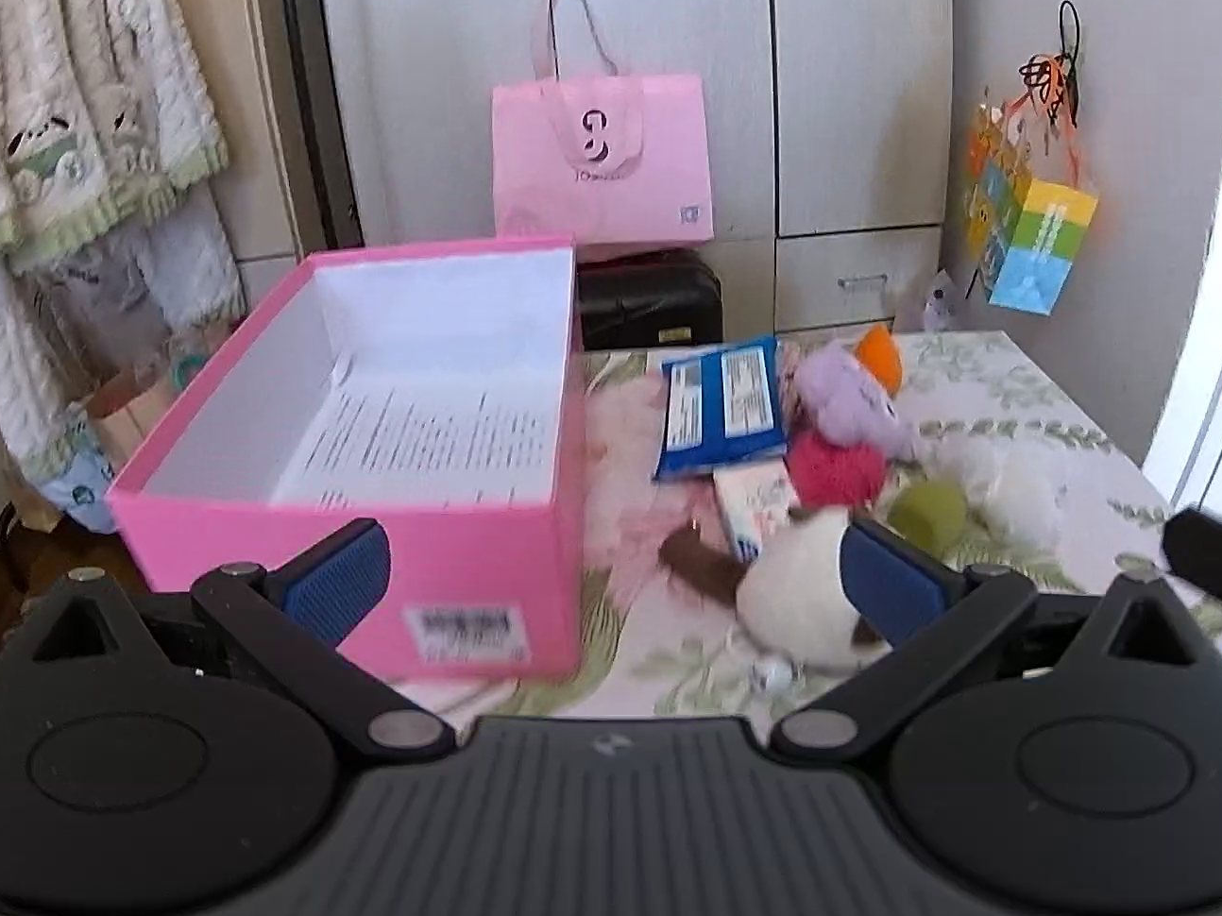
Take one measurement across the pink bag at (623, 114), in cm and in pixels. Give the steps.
True size ≈ 31.1 cm
Opposite edges: (492, 118), (704, 112)
Apparent size = √((704 − 492)² + (118 − 112)²) = 212 px
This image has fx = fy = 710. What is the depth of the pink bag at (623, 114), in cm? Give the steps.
Depth = focal length × true size / apparent size = 710 × 31.1 / 212 = 104.2 cm
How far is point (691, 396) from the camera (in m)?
0.465
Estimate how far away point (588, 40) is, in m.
1.012
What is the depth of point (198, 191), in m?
1.095
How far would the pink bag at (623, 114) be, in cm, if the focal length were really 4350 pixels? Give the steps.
Depth = focal length × true size / apparent size = 4350 × 31.1 / 212 = 638.1 cm
